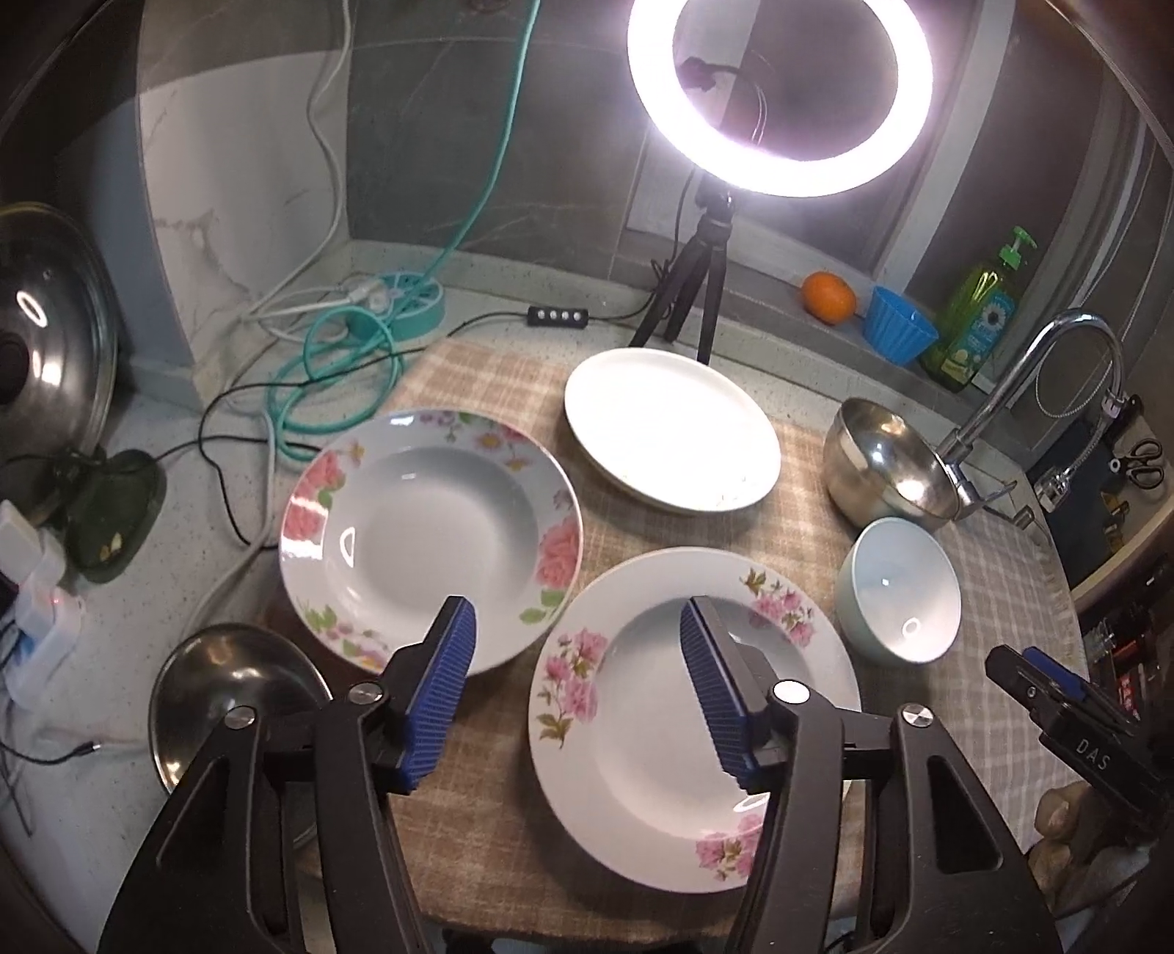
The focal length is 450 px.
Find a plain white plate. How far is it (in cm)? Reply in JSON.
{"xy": [672, 430], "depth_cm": 37.4}
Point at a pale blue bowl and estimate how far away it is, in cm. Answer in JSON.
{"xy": [903, 588], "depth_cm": 27.7}
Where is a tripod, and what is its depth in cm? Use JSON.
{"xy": [715, 232], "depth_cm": 35.4}
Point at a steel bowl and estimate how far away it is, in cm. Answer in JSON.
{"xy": [888, 463], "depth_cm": 36.2}
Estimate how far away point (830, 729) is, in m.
0.061
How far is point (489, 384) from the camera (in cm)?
36.9
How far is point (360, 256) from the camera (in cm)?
49.6
